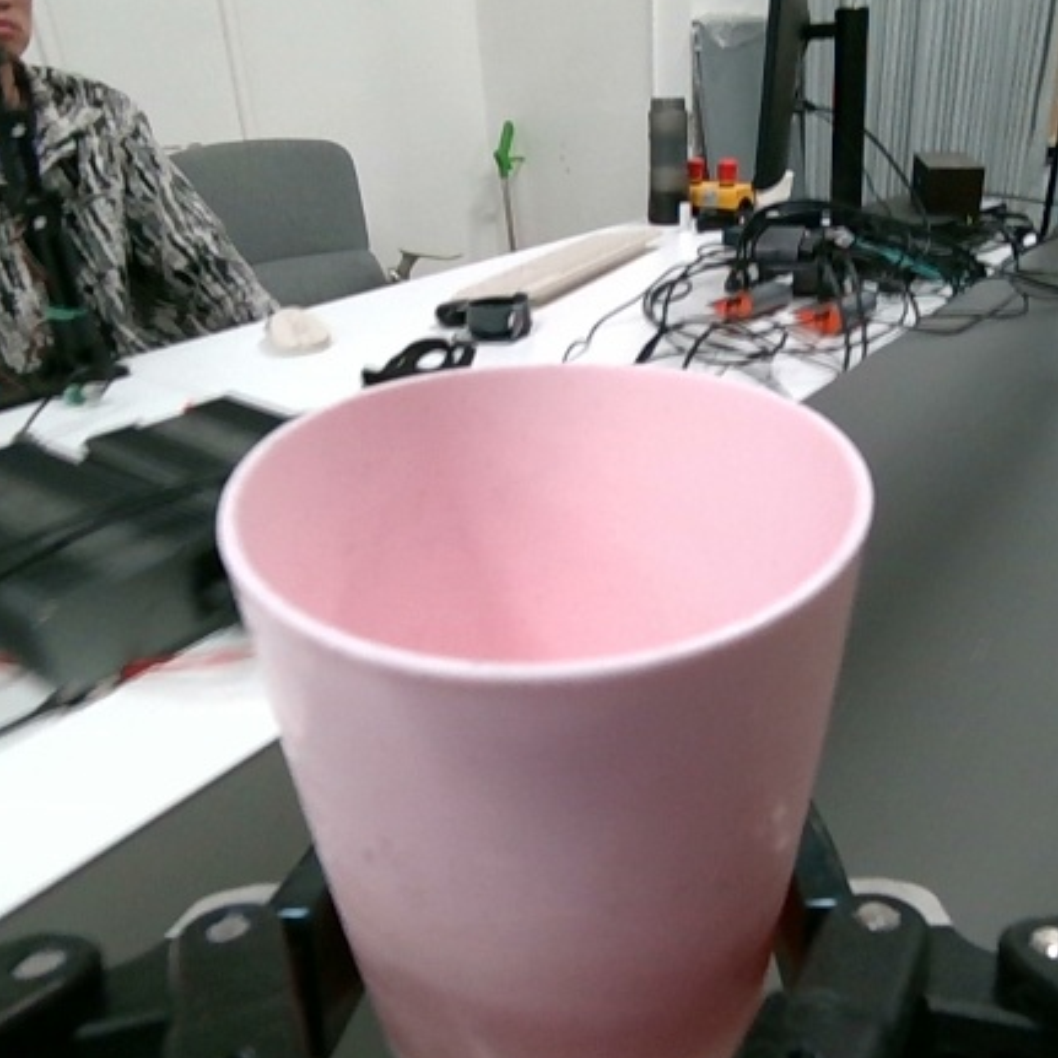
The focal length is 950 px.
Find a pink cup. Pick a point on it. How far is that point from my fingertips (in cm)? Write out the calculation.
Where the fingertips would meet: at (584, 870), depth ≈ 16.4 cm
Pink cup: at (546, 597), depth ≈ 14.8 cm
Forward = object depth − fingertip depth = 14.8 − 16.4 = -1.6 cm
Right of the fingertips ≈ -0.5 cm
Down from the fingertips ≈ -4.9 cm
Total distance = √(forward² + right² + down²) = √((-1.6)² + (-0.5)² + (-4.9)²) = 5.2 cm
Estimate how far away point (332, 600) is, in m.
0.120
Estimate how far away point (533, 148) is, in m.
2.689
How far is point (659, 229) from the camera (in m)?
1.568
